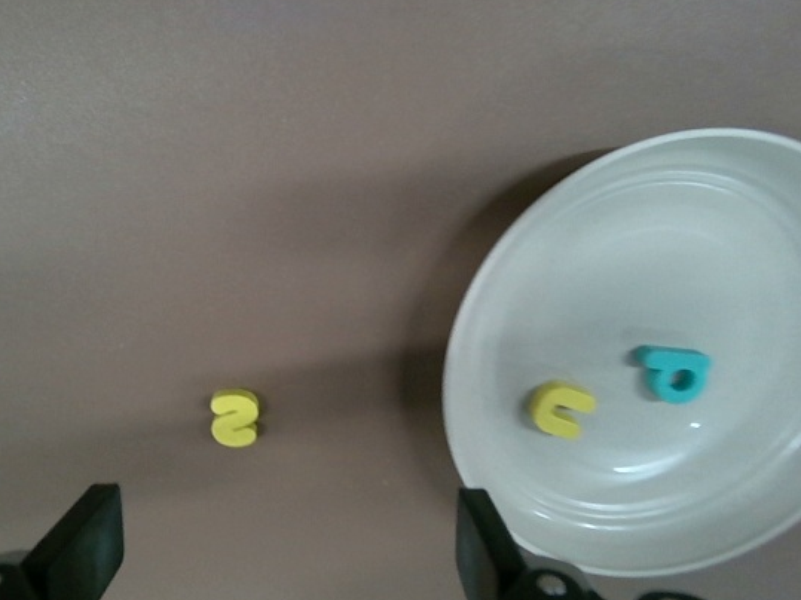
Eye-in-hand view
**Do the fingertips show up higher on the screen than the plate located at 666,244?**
No

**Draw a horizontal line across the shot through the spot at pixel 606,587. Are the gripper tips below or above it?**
Above

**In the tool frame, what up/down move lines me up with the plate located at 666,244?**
Up: 7.0 cm

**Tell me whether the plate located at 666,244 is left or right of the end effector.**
Right

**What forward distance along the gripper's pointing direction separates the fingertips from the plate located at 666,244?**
8.6 cm

